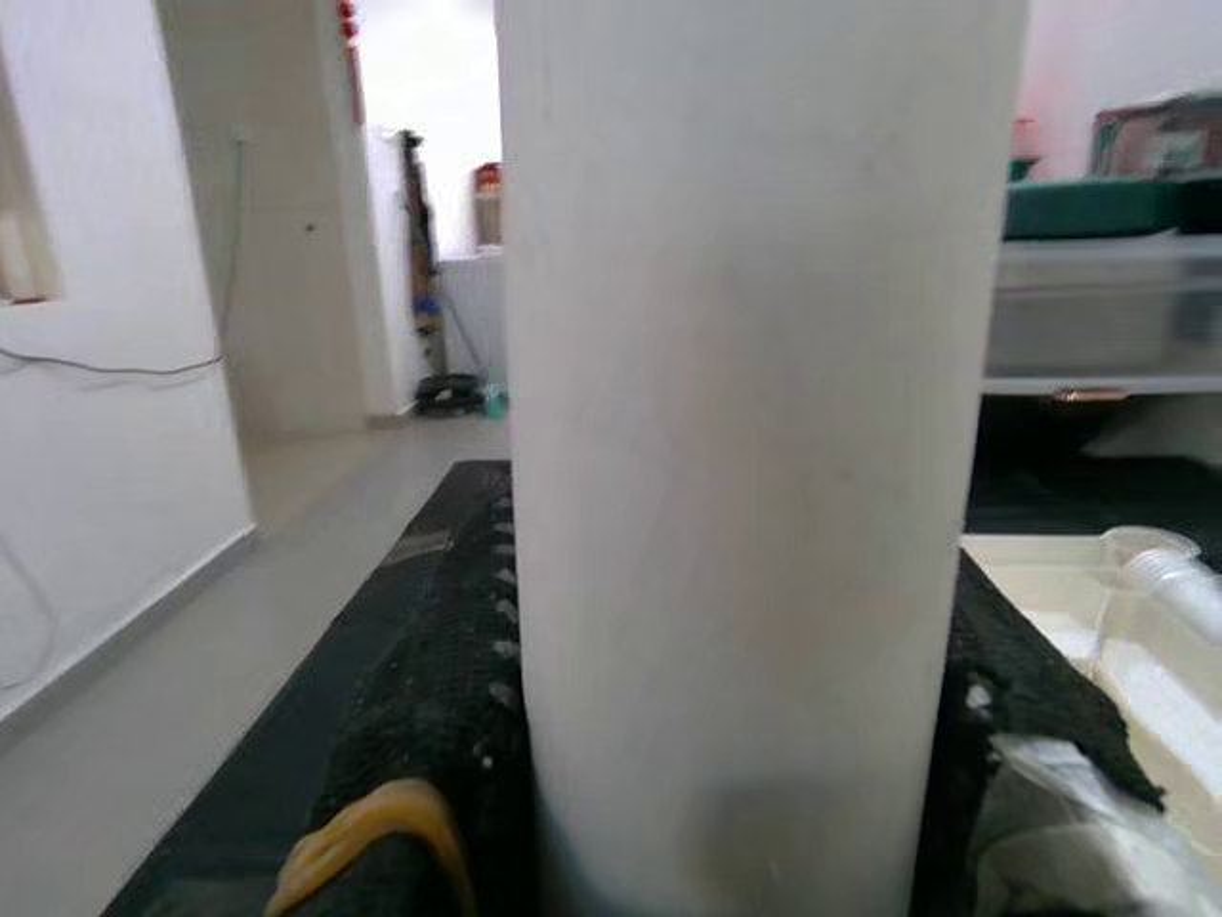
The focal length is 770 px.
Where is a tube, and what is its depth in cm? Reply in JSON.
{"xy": [755, 440], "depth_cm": 5.5}
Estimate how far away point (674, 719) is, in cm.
5.4
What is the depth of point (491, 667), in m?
0.060
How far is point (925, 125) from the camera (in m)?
0.054
